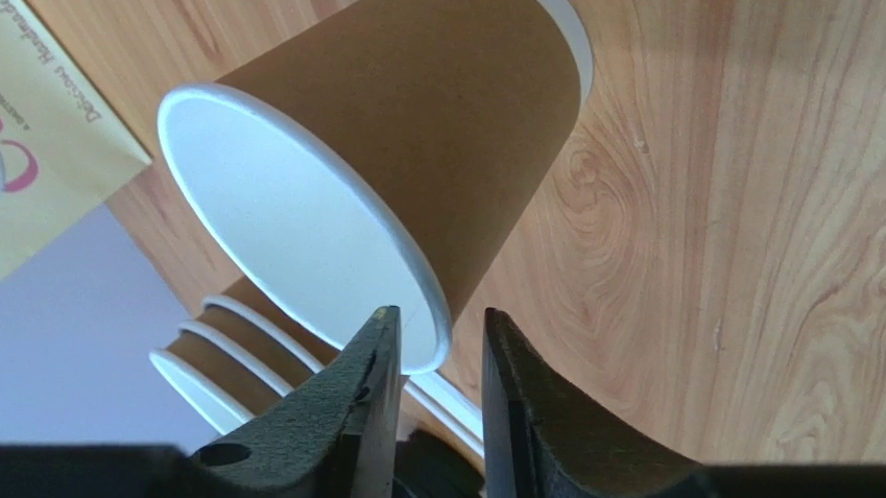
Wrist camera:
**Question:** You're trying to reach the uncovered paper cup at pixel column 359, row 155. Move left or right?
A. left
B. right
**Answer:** A

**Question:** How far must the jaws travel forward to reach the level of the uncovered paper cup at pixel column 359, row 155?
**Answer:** 13 millimeters.

